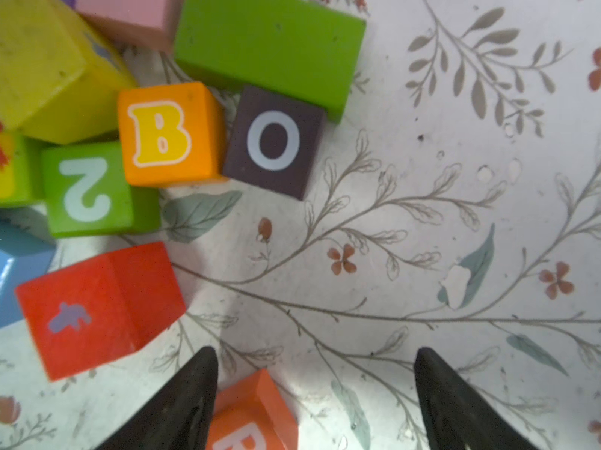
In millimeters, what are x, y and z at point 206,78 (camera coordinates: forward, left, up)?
(90, 33, 48)

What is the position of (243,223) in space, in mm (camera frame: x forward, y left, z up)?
(100, 22, 1)

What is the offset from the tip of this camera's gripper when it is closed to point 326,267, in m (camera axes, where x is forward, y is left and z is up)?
(0.004, -0.004, 0.034)

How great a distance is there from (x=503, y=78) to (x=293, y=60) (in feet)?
0.263

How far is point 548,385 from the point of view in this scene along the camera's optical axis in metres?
0.097

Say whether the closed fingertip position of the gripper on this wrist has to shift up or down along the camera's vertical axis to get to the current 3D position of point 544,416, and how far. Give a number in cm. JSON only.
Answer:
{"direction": "down", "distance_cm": 2.4}

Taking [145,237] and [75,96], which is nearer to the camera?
[75,96]

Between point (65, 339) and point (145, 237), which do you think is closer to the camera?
point (65, 339)

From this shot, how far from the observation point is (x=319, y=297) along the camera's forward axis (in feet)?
0.330

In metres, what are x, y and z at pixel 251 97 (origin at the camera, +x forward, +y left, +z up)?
(0.082, 0.016, 0.038)

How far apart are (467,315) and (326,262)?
0.060m

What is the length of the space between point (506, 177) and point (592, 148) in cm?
3.5

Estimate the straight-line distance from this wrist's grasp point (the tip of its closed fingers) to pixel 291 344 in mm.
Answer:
13

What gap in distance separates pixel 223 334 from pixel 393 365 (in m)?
0.069

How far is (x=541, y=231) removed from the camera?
93 millimetres

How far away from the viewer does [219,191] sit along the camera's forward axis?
0.327 feet

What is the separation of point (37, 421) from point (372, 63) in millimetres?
190

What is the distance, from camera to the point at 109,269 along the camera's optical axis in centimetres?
7.8

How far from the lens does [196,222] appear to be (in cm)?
10.1

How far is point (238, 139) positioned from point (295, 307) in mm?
62

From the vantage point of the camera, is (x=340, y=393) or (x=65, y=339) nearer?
(x=65, y=339)

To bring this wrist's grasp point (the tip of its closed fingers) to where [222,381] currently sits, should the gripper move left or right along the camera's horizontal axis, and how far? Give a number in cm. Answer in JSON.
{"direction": "left", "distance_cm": 3.8}

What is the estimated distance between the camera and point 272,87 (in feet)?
0.268

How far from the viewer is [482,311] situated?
0.097 meters

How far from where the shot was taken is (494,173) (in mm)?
93
